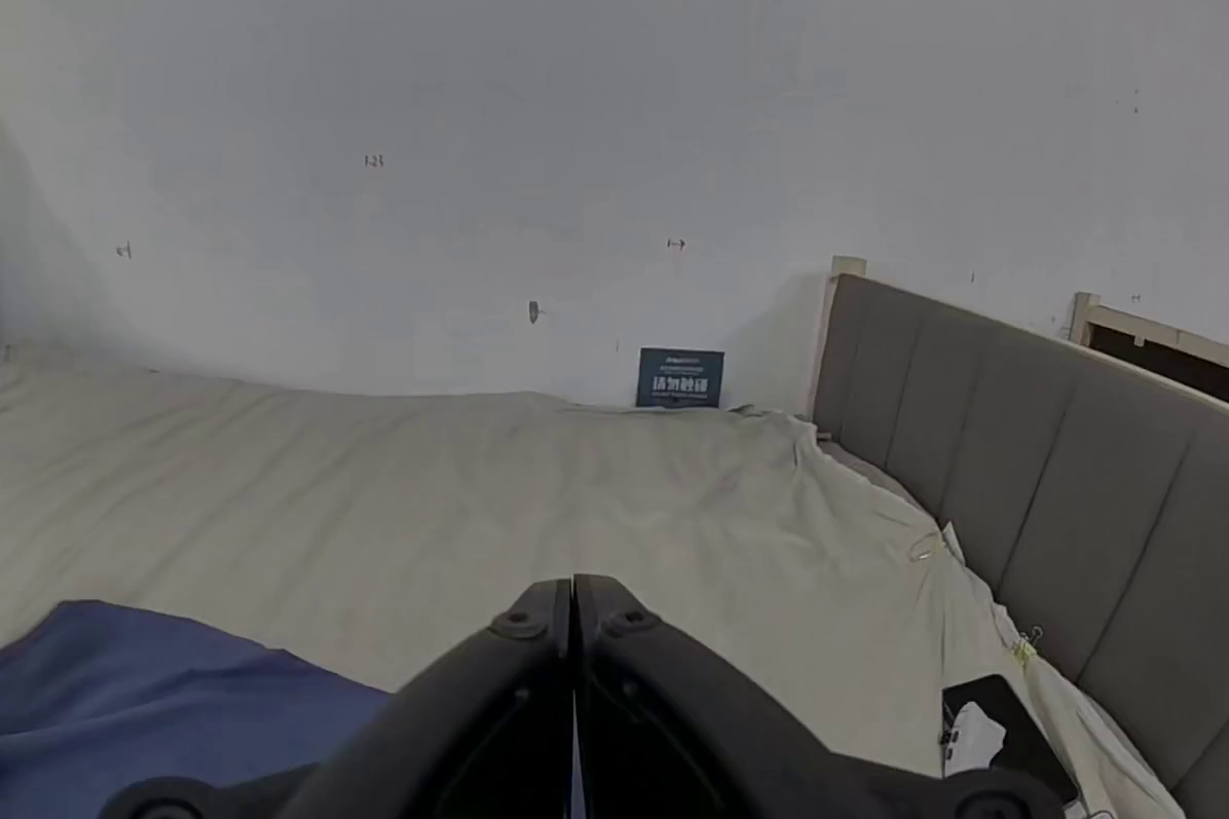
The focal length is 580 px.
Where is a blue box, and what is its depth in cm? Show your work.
Position in the image: (676, 379)
Opposite edges: (638, 378), (721, 378)
Size in the image = 721 − 638 = 83 px
Actual size ≈ 17.9 cm
Depth = focal length × actual size / size in the image = 580 × 17.9 / 83 = 125.1 cm
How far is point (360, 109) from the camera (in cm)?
106.3
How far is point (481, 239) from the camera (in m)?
1.132
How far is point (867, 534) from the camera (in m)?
0.664
